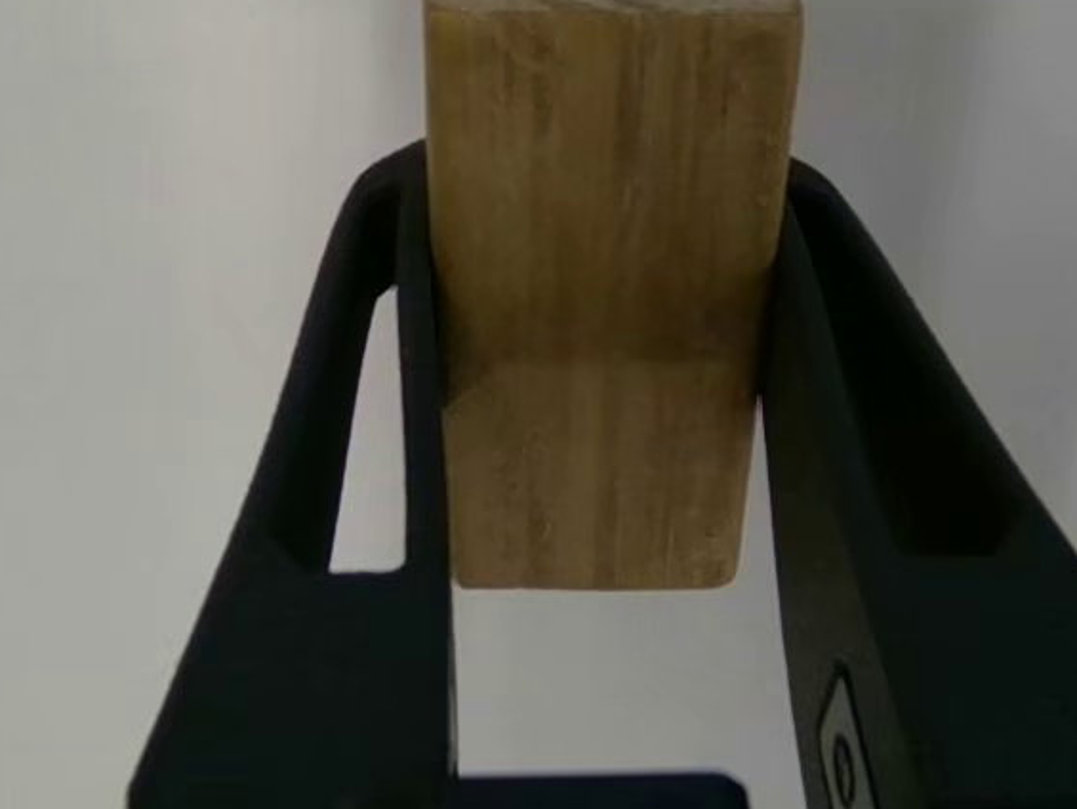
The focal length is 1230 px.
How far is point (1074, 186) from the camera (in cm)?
18.4
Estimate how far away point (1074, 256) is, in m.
0.188
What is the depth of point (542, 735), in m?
0.230
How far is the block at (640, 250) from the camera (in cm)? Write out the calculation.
Real size ≈ 3.0 cm
Edges: (433, 250), (774, 250)
Apparent size = 774 - 433 = 341 px
Depth = focal length * real size / apparent size = 1230 * 3.0 / 341 = 10.8 cm
